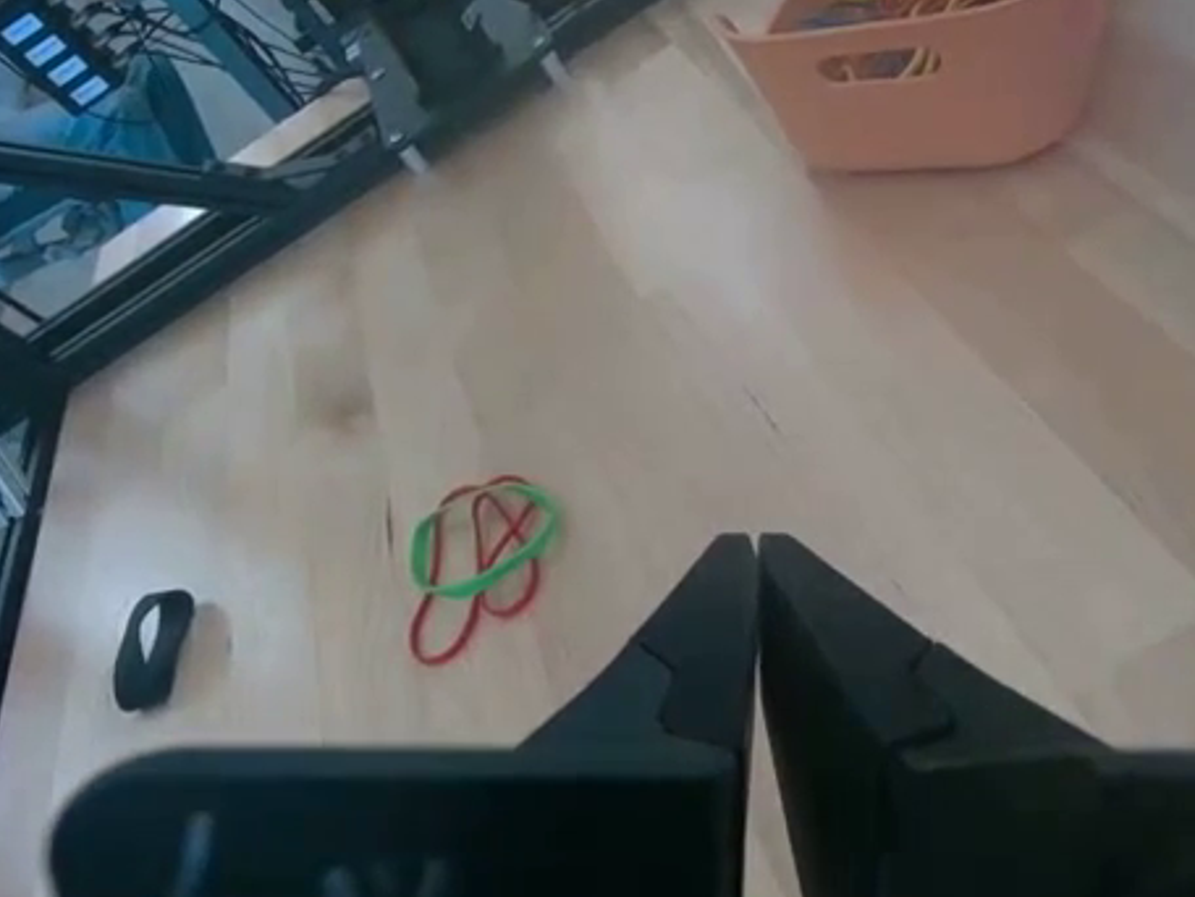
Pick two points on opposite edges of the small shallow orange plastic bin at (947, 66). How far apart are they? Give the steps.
Actual span ~ 12.9 cm
Edge pixels: (745, 72), (1094, 72)
Apparent span = 1094 - 745 = 349 px
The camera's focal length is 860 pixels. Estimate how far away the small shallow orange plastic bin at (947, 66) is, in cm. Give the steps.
Distance from the camera = focal length * actual span / apparent span = 860 * 12.9 / 349 = 31.8 cm
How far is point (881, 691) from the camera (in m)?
0.067
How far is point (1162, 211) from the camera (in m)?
0.299
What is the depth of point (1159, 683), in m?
0.219
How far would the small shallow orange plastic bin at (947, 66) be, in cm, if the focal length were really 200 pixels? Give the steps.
Distance from the camera = focal length * actual span / apparent span = 200 * 12.9 / 349 = 7.4 cm
